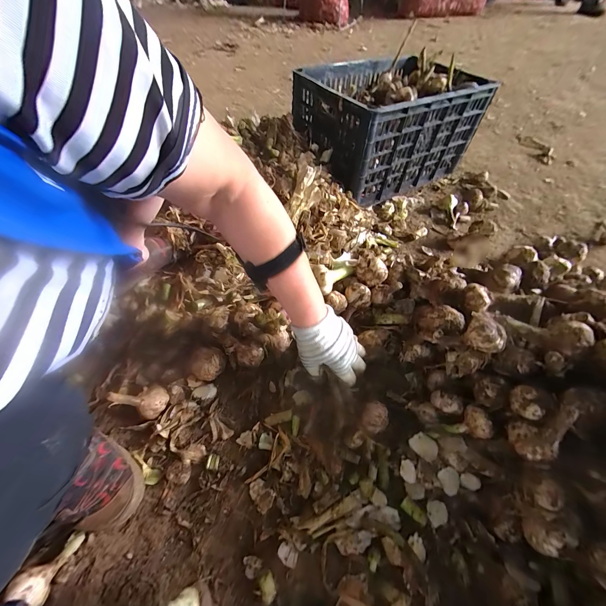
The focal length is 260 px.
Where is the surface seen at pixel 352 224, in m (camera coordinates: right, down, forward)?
(0.113, -0.179, 0.582)

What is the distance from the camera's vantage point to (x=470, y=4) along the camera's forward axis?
1730 mm

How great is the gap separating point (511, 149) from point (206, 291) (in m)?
1.16

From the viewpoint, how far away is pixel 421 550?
31.2cm

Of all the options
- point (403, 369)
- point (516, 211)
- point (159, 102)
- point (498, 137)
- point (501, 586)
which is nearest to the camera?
point (159, 102)

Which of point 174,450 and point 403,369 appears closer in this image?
point 174,450

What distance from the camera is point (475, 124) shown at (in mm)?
686

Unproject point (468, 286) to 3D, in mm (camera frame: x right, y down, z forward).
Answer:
(269, -26, 415)

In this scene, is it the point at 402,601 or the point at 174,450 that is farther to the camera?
the point at 174,450

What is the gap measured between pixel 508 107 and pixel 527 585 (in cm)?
160.8

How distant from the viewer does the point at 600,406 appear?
268mm

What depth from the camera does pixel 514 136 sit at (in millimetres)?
977

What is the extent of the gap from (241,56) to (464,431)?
2254 millimetres

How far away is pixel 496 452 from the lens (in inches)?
12.61

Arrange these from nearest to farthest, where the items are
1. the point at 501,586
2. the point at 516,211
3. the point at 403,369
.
the point at 501,586
the point at 403,369
the point at 516,211

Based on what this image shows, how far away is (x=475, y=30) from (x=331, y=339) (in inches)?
96.59

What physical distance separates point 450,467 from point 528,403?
0.14 metres

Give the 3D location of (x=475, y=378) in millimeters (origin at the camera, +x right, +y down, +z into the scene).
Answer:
(238, 104, 352)

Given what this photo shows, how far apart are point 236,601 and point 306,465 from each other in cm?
15.7

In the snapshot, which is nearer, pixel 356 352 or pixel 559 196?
pixel 356 352

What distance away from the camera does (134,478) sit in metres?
0.34

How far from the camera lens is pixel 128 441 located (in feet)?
1.25

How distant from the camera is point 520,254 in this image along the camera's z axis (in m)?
0.56
